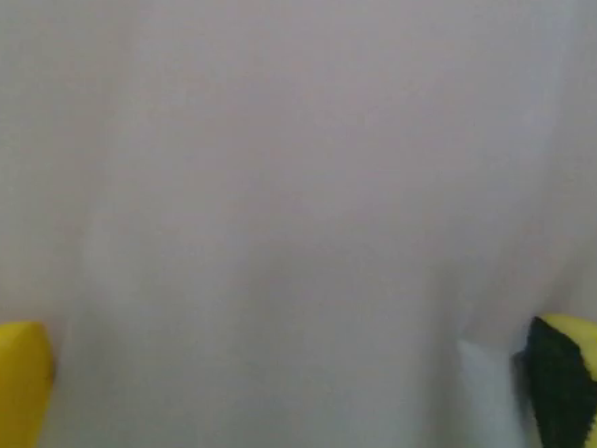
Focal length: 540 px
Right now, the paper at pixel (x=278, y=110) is 0.042 m from the gripper tips.
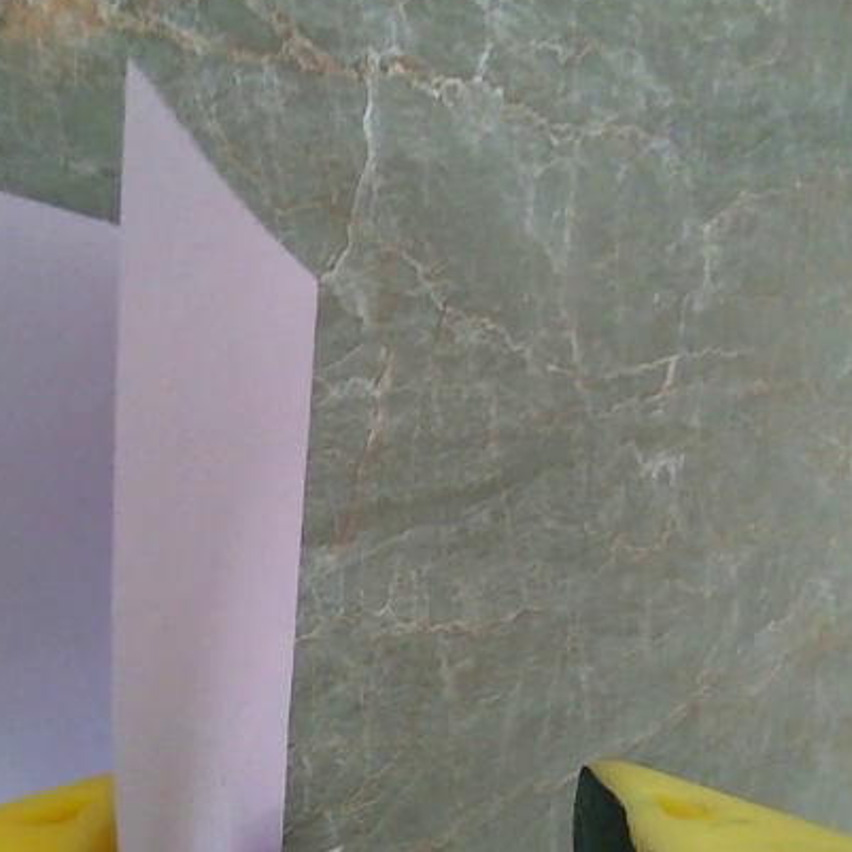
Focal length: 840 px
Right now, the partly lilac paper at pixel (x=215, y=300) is 0.086 m from the gripper tips.
